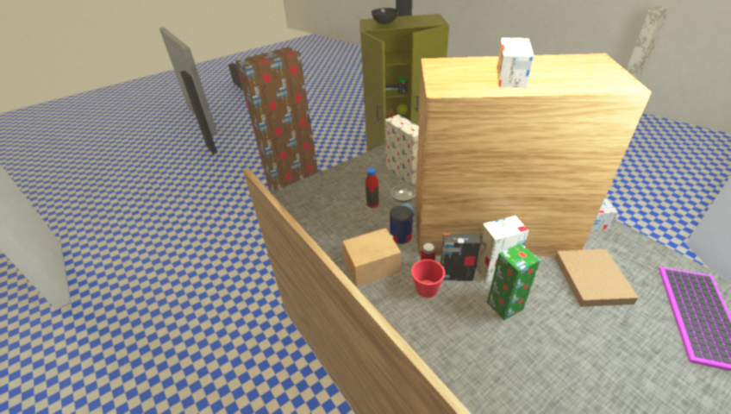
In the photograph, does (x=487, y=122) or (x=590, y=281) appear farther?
(x=590, y=281)

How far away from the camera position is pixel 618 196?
2.52m

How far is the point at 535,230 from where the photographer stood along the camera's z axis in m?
1.16

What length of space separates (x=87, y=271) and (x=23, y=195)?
535 millimetres

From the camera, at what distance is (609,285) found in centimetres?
109.2

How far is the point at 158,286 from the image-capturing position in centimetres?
212.6

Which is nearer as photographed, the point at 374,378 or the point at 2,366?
the point at 374,378

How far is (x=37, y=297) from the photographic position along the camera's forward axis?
6.928ft

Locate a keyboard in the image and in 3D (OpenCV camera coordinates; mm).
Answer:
(699, 316), at (863, 284, 1020)

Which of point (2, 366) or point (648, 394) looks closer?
point (648, 394)

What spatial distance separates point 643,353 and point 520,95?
700 mm

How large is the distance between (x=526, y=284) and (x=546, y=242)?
0.25 m

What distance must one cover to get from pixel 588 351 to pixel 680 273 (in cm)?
41.6

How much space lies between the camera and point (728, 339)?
0.97m

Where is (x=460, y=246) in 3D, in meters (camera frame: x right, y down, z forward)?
(0.259, 0.107, 1.074)

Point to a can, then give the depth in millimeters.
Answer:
(401, 224), 1235 millimeters

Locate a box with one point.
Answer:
[512, 280]

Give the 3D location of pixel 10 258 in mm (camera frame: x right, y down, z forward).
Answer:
(-1613, 233, 1795)

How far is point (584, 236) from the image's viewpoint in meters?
1.16

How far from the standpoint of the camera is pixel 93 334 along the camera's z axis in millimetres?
1917
